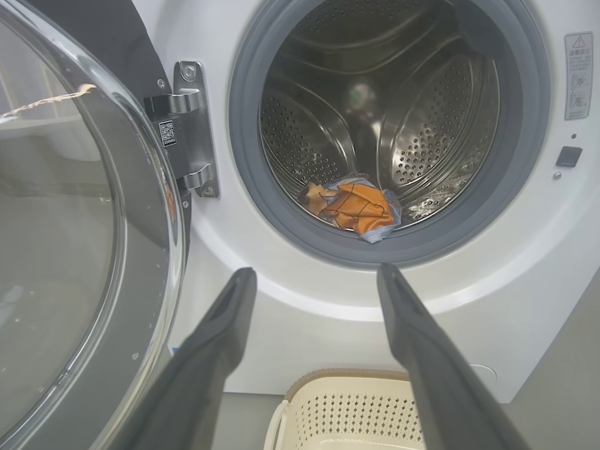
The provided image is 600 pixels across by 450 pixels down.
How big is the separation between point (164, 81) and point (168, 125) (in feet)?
0.117

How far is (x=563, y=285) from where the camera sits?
372 mm

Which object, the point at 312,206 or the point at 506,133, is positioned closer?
the point at 506,133

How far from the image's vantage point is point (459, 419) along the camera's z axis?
0.175 feet

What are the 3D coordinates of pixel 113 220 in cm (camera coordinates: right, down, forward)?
(-13.4, -0.3, 23.5)

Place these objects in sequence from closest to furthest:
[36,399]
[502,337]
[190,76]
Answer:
[36,399]
[190,76]
[502,337]

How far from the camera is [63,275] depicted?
21.3cm

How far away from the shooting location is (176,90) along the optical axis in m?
0.320

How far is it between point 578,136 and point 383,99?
1.276 feet

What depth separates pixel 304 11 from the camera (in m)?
0.283

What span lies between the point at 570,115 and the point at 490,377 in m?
0.405

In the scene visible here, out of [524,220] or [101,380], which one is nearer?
[101,380]

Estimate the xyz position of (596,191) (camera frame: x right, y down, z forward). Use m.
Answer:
(0.329, -0.038, 0.311)

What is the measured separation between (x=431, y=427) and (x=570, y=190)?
0.401 meters

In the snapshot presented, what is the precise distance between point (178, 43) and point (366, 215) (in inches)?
11.95

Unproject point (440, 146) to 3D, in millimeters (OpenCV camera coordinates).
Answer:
(305, -171, 658)

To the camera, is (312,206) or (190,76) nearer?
(190,76)

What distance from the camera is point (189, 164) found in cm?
31.9

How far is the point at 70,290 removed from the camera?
221 millimetres

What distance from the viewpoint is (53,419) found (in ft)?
0.703

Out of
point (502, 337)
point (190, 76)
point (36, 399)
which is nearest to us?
point (36, 399)

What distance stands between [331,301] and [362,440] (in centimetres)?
25.7

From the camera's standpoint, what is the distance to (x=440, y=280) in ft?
1.331
